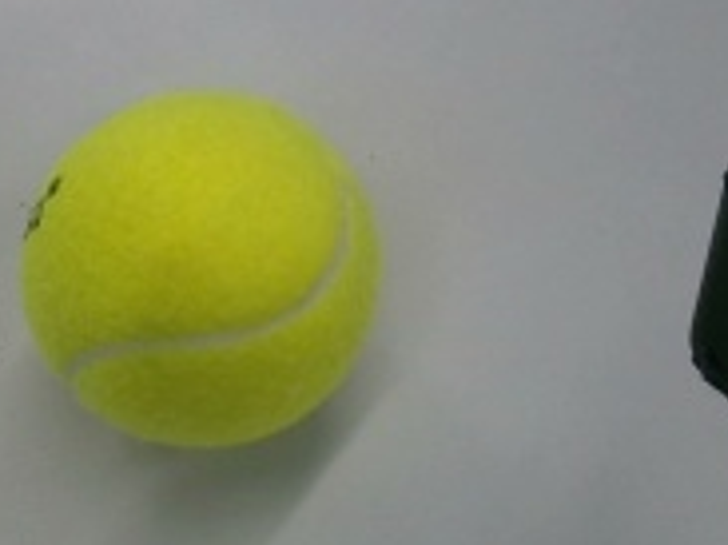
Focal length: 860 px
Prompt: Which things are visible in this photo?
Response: A yellow-green tennis ball and part of a dark object at the right edge are visible on a pale surface.

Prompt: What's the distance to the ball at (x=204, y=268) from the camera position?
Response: About 13.2 cm.

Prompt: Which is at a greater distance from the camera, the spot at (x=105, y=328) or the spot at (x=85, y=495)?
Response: The spot at (x=85, y=495).

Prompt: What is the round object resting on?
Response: A plain, pale grey surface.

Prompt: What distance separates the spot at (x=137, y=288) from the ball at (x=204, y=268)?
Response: About 1.1 cm.

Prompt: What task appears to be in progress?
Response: Possibly approaching an object to grasp it.

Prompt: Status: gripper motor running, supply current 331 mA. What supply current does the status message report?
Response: 331 mA.

